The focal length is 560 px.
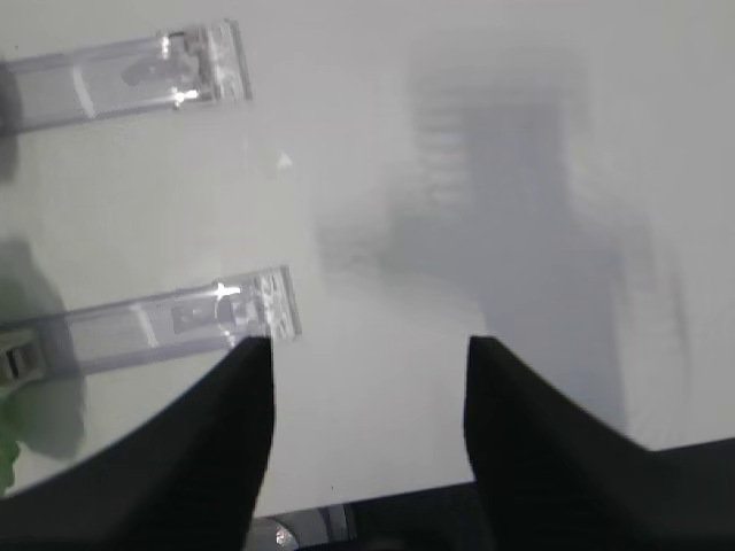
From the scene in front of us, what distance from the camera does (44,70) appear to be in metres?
0.264

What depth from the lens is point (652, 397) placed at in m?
0.300

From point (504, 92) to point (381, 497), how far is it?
0.723 feet

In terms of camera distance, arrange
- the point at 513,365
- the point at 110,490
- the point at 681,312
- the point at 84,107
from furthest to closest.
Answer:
the point at 681,312, the point at 84,107, the point at 513,365, the point at 110,490

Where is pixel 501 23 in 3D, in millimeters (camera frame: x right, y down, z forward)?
(63, -113, 270)

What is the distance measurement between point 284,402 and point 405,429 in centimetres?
6.6

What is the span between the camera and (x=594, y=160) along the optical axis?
28.2 cm

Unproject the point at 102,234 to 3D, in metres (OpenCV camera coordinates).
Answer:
(-0.131, -0.012, 0.277)

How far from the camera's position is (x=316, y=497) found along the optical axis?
29.9cm

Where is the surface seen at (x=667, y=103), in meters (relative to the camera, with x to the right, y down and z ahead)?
(0.147, -0.076, 0.279)

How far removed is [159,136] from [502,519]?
238 millimetres

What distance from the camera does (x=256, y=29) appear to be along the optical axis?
26.6cm

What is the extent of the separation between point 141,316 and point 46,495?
23.5cm

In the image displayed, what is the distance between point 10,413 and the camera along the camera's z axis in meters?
0.283

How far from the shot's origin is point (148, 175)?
10.77 inches

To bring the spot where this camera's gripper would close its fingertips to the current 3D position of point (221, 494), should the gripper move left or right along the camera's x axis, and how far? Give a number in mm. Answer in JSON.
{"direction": "left", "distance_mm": 22}

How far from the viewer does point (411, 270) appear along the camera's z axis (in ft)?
0.938

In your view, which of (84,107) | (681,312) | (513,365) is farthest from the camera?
(681,312)

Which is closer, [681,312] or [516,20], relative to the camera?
[516,20]

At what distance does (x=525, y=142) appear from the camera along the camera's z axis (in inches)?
10.99

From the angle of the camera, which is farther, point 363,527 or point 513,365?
point 363,527

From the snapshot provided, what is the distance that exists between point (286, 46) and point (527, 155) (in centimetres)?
12.9

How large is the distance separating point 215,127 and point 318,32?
6.7 cm

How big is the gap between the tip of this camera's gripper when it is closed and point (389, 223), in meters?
0.166

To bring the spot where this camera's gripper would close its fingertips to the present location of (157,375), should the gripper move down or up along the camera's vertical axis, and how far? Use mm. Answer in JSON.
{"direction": "down", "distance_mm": 35}

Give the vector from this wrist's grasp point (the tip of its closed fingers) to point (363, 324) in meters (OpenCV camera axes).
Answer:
(-0.003, 0.009, 0.166)

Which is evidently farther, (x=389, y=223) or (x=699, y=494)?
(x=389, y=223)
